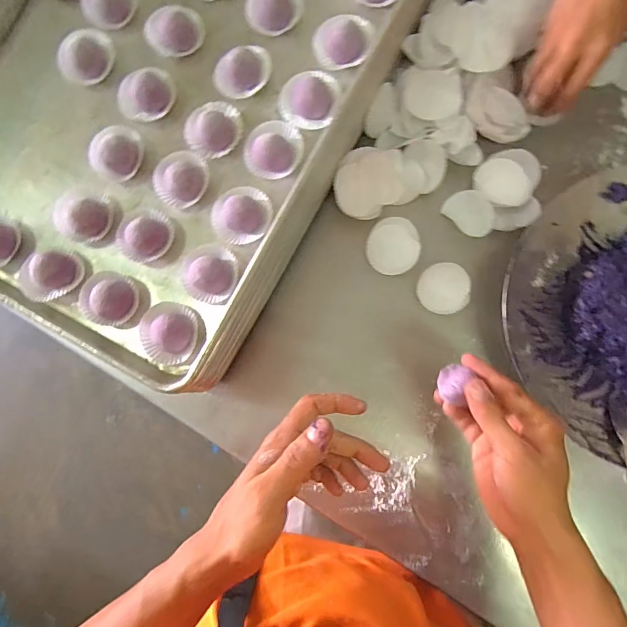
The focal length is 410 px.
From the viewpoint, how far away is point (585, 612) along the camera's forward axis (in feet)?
0.926

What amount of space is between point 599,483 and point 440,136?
460mm

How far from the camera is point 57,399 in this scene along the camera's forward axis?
140.0cm

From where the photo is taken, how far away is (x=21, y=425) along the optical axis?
1.387 metres

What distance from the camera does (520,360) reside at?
43.3cm

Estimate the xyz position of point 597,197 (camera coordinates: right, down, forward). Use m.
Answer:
(0.315, -0.128, 0.457)

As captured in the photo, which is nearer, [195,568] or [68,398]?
[195,568]

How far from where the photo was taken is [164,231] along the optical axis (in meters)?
0.424

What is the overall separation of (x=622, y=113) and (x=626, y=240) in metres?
0.169

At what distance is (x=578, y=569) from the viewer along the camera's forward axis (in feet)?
0.952

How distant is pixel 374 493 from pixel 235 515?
0.257 m

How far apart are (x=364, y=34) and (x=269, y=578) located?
0.566m

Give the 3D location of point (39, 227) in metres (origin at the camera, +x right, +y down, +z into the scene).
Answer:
(-0.297, -0.093, 0.449)

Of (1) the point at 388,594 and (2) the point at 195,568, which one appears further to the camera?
(1) the point at 388,594

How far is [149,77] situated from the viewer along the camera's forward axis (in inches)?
17.49

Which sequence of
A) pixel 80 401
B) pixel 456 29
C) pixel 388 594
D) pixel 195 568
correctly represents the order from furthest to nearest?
pixel 80 401 → pixel 456 29 → pixel 388 594 → pixel 195 568

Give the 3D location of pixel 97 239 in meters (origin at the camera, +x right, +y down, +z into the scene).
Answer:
(-0.228, -0.078, 0.435)

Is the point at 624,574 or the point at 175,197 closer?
the point at 175,197

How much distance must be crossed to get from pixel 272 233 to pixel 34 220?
26.7cm

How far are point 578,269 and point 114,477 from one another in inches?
56.59

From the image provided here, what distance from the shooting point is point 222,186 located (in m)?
0.435

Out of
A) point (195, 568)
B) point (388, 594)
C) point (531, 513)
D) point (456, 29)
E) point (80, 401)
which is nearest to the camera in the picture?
point (195, 568)

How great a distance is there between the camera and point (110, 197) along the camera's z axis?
17.36 inches
